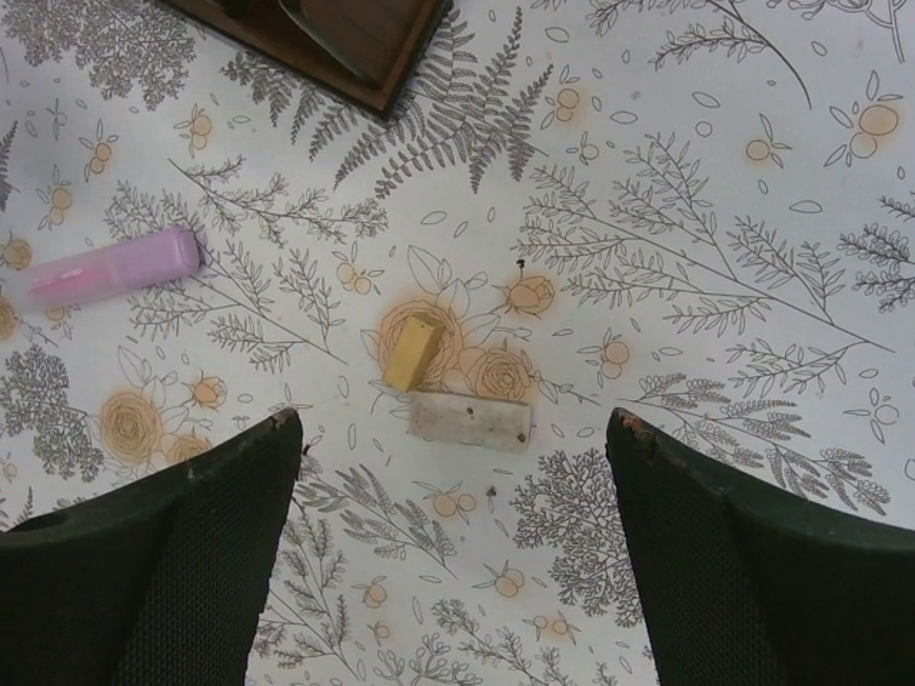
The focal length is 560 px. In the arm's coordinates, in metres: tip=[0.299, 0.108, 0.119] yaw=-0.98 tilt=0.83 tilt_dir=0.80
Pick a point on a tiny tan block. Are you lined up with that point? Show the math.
Tiny tan block: at (421, 335)
Spot straight below the gripper: (510, 376)
Offset right in the picture ≈ -0.035 m
Offset up in the picture ≈ 0.019 m
Picture right, in the arm's axes = (cos(yaw), sin(yaw)) = (cos(-0.98), sin(-0.98)) = (0.557, -0.830)
Picture up, in the arm's axes = (-sin(yaw), cos(yaw)) = (0.830, 0.557)
Move = offset right * picture right + offset up * picture up = -0.035 * (0.557, -0.830) + 0.019 * (0.830, 0.557) = (-0.004, 0.040) m
New position = tip + move = (0.299, 0.108) + (-0.004, 0.040) = (0.295, 0.148) m
Length of the move = sqrt((-0.004)^2 + 0.040^2) = 0.040 m
Lined up (within 0.02 m)? 0.040 >= 0.02, so no
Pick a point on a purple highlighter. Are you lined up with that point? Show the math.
Purple highlighter: at (163, 256)
Spot straight below the gripper: (510, 376)
Offset right in the picture ≈ -0.165 m
Offset up in the picture ≈ 0.056 m
Picture right, in the arm's axes = (cos(yaw), sin(yaw)) = (cos(-0.98), sin(-0.98)) = (0.557, -0.830)
Picture up, in the arm's axes = (-sin(yaw), cos(yaw)) = (0.830, 0.557)
Move = offset right * picture right + offset up * picture up = -0.165 * (0.557, -0.830) + 0.056 * (0.830, 0.557) = (-0.045, 0.168) m
New position = tip + move = (0.299, 0.108) + (-0.045, 0.168) = (0.254, 0.276) m
Length of the move = sqrt((-0.045)^2 + 0.168^2) = 0.174 m
Lined up (within 0.02 m)? 0.174 >= 0.02, so no
